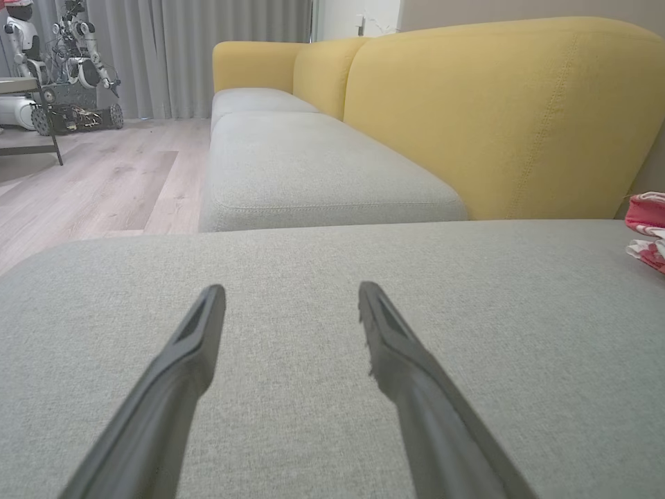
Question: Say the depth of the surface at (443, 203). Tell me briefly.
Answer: Depth: 29.6 inches.

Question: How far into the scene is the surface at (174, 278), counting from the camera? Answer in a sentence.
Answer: The camera is 13.1 inches from the surface at (174, 278).

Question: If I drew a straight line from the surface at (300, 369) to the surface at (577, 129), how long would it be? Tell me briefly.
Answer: Around 27.5 inches, point to point.

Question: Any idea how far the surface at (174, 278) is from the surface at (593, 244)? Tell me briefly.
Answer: About 21.1 inches, straight-line.

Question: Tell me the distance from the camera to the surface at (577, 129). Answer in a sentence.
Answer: It's about 26.2 inches away.

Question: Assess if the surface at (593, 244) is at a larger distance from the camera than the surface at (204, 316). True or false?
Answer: True.

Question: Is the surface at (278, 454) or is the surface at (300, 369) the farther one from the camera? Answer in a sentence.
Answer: The surface at (300, 369) is further away.

